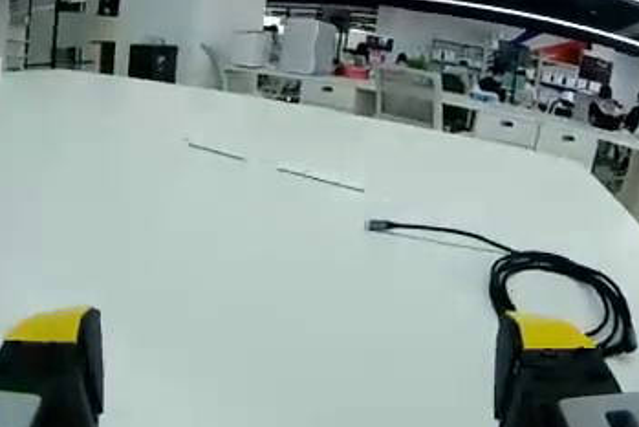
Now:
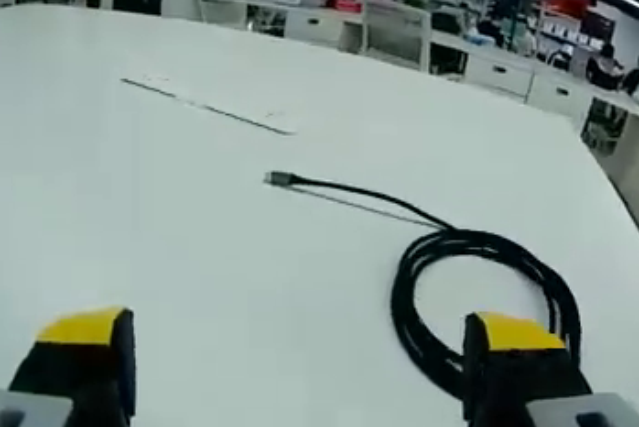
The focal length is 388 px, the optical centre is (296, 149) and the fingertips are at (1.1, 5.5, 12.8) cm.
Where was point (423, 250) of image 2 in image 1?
[500, 269]
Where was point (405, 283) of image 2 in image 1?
[501, 302]
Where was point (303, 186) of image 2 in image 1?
[397, 229]
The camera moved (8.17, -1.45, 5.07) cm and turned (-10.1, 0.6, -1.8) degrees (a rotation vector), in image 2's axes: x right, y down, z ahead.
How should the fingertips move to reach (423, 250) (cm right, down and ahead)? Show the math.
Same point in image 1: (500, 269)
Lens distortion: too large to triangulate
Estimated depth ≈ 25.5 cm
Right of the camera ≈ 8.9 cm
Down from the camera ≈ 7.0 cm
Offset = (right, down, depth) − fingertips = (8.9, 7.0, 25.5) − (1.1, 5.5, 12.8) = (7.8, 1.5, 12.7) cm
Between the fingers? no
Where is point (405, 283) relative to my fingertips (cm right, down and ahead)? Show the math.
Same point in image 1: (501, 302)
Lens distortion: too large to triangulate
Estimated depth ≈ 22.4 cm
Right of the camera ≈ 6.8 cm
Down from the camera ≈ 8.3 cm
Offset = (right, down, depth) − fingertips = (6.8, 8.3, 22.4) − (1.1, 5.5, 12.8) = (5.7, 2.8, 9.6) cm
Between the fingers? no
